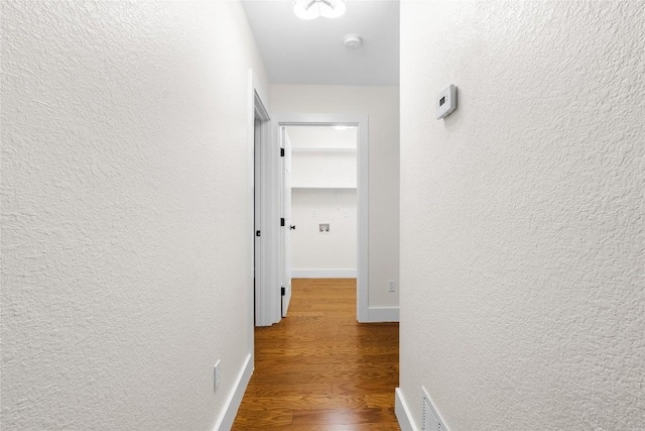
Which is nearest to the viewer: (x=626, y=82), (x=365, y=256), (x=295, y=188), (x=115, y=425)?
(x=626, y=82)

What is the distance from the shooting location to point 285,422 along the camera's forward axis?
4.89ft

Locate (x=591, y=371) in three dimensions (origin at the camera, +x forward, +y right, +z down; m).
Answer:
(0.46, 0.41, 0.24)

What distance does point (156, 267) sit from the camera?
2.71 feet

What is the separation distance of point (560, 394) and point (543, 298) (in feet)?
0.52

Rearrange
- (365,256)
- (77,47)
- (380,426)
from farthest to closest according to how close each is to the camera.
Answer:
(365,256) > (380,426) > (77,47)

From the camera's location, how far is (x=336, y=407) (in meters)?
1.61

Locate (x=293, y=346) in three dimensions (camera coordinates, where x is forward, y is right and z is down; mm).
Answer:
(2316, -223, 1017)

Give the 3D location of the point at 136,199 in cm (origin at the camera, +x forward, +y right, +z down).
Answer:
(73, -46, -4)

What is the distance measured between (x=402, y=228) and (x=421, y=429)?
84 centimetres

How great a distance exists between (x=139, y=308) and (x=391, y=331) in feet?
7.58

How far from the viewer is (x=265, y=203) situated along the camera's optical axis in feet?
8.79

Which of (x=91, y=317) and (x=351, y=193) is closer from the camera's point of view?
(x=91, y=317)

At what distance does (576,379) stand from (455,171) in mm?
588

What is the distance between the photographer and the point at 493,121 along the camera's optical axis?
0.71 m

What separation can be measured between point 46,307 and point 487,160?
0.94m

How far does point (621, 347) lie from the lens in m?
0.41

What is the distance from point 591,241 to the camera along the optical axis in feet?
1.49

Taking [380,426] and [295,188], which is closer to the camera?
[380,426]

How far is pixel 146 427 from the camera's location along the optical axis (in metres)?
0.77

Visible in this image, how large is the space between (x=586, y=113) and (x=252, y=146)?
1.76 metres

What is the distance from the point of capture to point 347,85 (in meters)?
2.84

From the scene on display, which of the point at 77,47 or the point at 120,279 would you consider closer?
the point at 77,47
